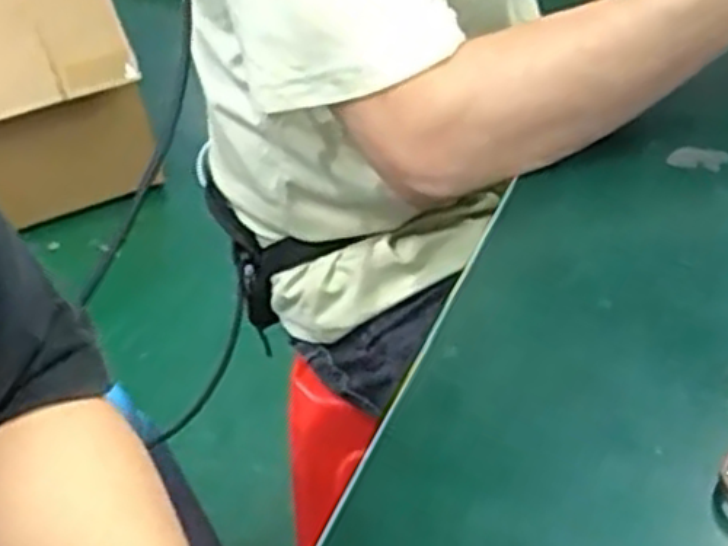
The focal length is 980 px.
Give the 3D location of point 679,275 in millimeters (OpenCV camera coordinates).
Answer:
(160, 2, 495)

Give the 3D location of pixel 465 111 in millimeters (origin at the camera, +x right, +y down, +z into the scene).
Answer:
(57, -89, 554)

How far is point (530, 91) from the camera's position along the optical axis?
21.36 inches

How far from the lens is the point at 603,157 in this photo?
23.11 inches

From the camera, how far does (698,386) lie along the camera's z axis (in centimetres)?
43.0

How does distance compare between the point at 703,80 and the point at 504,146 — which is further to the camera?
the point at 703,80

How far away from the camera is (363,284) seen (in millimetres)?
775

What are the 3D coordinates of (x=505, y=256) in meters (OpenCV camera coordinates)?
(0.077, -0.008, 0.529)

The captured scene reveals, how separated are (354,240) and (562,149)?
0.247m

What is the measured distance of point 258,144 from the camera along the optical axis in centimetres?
76.3

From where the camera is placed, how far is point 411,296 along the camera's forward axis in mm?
749

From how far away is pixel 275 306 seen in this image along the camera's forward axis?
86.4cm

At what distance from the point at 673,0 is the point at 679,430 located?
0.793 feet

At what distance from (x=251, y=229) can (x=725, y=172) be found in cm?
40.7

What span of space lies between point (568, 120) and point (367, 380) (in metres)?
0.320

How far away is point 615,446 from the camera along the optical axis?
0.403 m

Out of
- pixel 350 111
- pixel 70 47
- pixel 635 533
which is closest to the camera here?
pixel 635 533

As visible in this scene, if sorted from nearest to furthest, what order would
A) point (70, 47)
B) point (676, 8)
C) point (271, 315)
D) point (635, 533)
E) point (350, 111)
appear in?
point (635, 533) < point (676, 8) < point (350, 111) < point (271, 315) < point (70, 47)

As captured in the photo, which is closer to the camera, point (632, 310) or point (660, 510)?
point (660, 510)

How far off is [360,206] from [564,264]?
26.3 centimetres

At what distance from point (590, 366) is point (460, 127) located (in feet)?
0.569

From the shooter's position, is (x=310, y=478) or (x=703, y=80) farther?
(x=310, y=478)

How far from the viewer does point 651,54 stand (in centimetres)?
53.2
